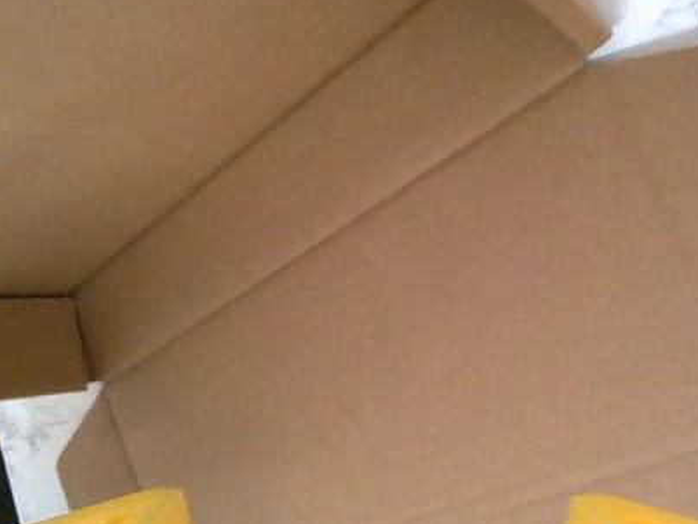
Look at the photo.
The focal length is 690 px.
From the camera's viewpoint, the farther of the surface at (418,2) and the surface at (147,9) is the surface at (418,2).
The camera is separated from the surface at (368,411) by 25.2 centimetres.
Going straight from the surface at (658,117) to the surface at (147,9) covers 14.5 centimetres.
